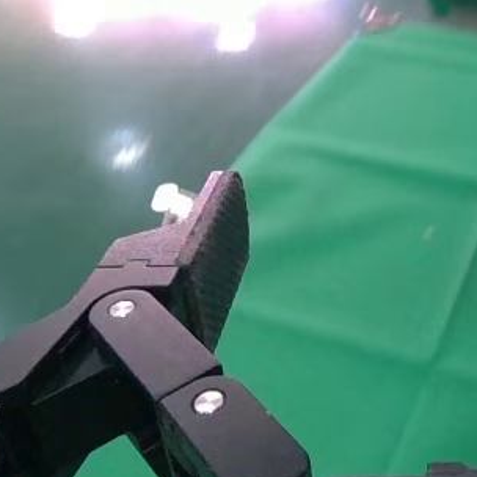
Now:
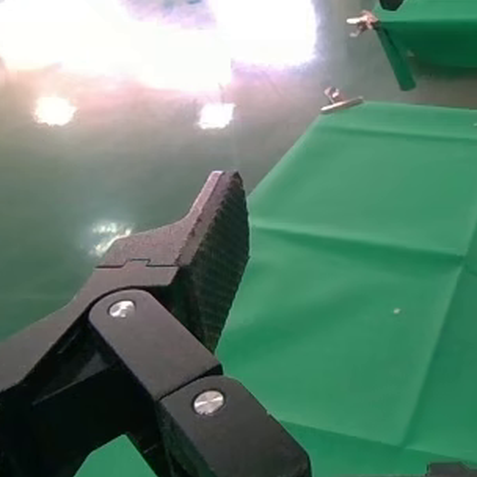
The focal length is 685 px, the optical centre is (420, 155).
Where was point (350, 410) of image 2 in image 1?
[380, 325]
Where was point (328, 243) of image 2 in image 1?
[361, 162]
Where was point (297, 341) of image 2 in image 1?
[328, 254]
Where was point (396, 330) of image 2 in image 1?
[428, 251]
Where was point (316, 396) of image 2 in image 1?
[346, 309]
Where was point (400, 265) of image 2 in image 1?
[434, 189]
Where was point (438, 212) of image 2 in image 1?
[473, 139]
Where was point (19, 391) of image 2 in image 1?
on the gripper
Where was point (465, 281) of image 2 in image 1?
out of view
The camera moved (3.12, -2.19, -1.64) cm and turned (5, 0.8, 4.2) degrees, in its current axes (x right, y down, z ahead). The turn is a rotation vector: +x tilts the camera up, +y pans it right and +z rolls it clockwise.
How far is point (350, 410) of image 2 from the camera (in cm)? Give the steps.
Same point in image 1: (380, 325)
Lens distortion: small
Without the rotation = (380, 325) rotated by (-5, -0.8, -4.2) degrees = (384, 393)
Disparity in x = 384 - 350 = 34 px
Pixels from centre = 384 - 420 = -36 px
Depth = (focal length * move right - pixels from centre * move ahead) / disparity = (685 * 3.12 - (-36) * (-1.64)) / 34 = (2137.2 - 59.04) / 34 = 2078.16 / 34 = 61.1 cm
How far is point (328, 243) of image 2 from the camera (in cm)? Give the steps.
Same point in image 1: (361, 162)
Lens distortion: small
Without the rotation = (361, 162) rotated by (-5, -0.8, -4.2) degrees = (354, 227)
Disparity in x = 354 - 328 = 26 px
Pixels from centre = 354 - 420 = -66 px
Depth = (focal length * move right - pixels from centre * move ahead) / disparity = (685 * 3.12 - (-66) * (-1.64)) / 26 = (2137.2 - 108.24) / 26 = 2028.96 / 26 = 78.0 cm
